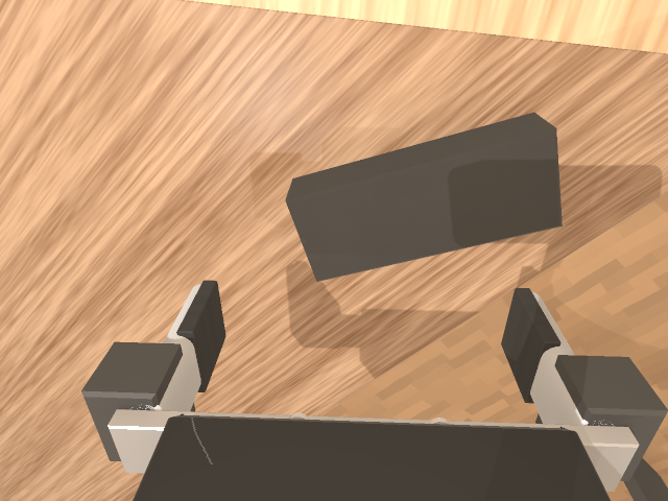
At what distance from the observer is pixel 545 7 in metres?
0.175

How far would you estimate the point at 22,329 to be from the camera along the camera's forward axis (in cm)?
27.5

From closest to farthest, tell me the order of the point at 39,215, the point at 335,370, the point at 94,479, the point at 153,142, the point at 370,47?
1. the point at 370,47
2. the point at 153,142
3. the point at 39,215
4. the point at 335,370
5. the point at 94,479

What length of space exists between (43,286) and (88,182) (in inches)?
3.09

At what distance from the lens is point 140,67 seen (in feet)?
0.637

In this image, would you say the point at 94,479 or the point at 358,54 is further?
the point at 94,479

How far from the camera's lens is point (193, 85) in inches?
7.74

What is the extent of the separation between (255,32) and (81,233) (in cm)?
14.0

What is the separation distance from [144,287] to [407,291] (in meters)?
0.148

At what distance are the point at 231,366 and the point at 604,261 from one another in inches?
48.21

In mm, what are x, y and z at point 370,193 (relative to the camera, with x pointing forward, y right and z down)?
(188, 15, -24)

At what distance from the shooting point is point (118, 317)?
0.875ft

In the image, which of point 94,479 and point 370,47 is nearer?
point 370,47

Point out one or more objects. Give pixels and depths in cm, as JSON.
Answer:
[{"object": "block", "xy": [430, 197], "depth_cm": 18.8}]

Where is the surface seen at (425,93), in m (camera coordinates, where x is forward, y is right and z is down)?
(0.194, 0.039, -0.068)

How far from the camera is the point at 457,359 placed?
1.416m

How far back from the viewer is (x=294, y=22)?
0.182 m

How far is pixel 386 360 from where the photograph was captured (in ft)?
0.898
